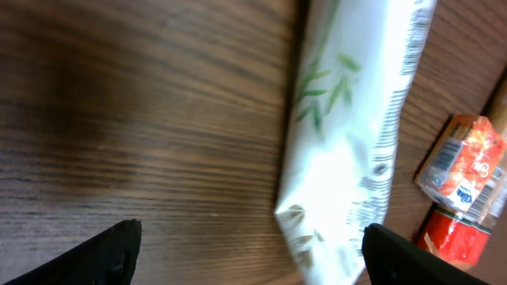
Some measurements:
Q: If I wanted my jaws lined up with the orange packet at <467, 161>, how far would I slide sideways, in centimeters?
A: 18cm to the right
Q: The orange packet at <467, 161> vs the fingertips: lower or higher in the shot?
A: higher
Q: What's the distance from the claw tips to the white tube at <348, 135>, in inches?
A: ~3in
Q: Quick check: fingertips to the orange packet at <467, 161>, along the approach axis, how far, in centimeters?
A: ~12cm
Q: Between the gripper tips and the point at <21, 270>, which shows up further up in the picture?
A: the gripper tips
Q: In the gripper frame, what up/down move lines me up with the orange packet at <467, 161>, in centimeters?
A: 3cm down
